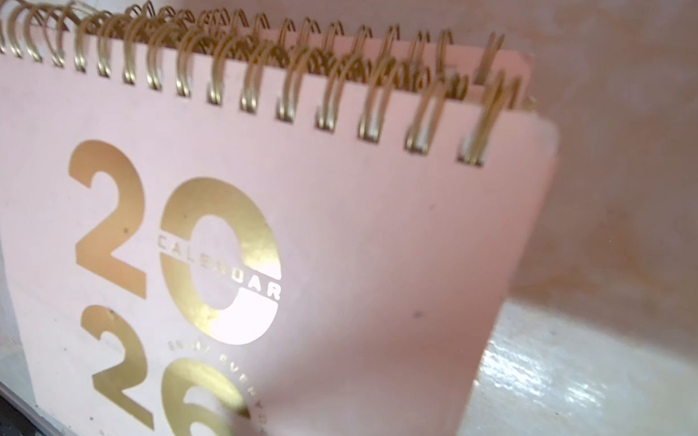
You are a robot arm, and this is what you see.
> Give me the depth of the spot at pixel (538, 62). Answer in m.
0.117 m
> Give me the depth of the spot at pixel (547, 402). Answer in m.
0.131 m
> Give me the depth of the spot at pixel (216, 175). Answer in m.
0.083 m
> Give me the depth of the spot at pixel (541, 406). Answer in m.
0.132 m
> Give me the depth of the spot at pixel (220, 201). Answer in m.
0.084 m
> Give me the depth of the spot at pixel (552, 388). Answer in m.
0.130 m
